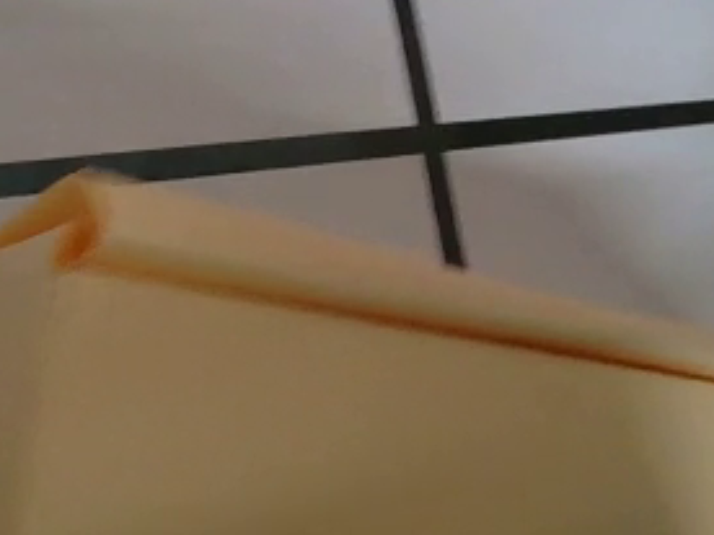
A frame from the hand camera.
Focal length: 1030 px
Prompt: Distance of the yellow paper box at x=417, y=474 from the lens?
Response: 0.083 metres.

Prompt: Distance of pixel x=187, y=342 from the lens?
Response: 0.074 metres.

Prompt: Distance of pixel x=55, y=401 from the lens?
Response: 0.068 metres.

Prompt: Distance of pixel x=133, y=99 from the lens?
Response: 0.122 metres.

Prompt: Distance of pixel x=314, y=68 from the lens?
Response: 0.135 metres.

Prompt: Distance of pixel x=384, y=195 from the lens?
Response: 0.138 metres.

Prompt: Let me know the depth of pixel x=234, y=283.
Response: 0.076 metres from the camera.

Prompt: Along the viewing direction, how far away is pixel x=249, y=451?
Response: Roughly 0.076 metres from the viewpoint.

